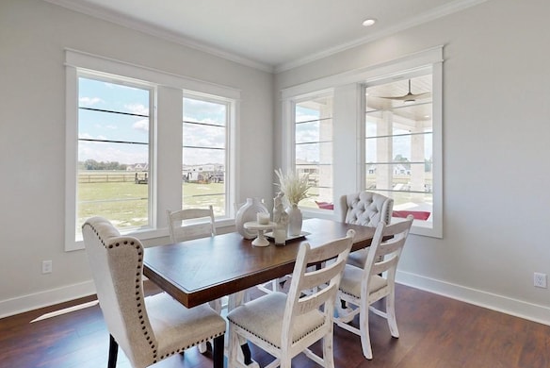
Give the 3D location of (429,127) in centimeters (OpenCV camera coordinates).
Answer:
(171, -62, 324)

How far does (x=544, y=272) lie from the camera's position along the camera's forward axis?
2.53 metres

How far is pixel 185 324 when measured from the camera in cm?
149

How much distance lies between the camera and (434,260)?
3.14 m

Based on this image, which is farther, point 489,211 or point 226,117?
point 226,117

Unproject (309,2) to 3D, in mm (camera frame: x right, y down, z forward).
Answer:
(332, -1761, 2838)

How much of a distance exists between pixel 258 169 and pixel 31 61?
9.52ft

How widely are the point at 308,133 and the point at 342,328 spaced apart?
2.86m

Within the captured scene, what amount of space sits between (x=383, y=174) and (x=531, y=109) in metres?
1.48

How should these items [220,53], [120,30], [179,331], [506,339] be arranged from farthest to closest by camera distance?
1. [220,53]
2. [120,30]
3. [506,339]
4. [179,331]

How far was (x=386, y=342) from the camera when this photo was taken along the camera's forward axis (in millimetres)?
2155

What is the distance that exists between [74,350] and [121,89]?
8.51ft

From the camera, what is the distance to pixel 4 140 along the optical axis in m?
2.50

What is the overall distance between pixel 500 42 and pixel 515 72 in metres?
0.31

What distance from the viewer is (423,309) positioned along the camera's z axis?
273 cm

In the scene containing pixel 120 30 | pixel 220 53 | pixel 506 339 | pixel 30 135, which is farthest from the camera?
pixel 220 53

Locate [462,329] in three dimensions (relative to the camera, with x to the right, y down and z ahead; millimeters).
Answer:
(1512, 1172, 2362)

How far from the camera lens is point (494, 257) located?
9.11 feet

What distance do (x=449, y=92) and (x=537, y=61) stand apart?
67cm

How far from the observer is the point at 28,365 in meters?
1.87

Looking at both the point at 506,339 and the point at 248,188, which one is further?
the point at 248,188

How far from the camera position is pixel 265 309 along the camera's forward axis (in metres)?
1.65
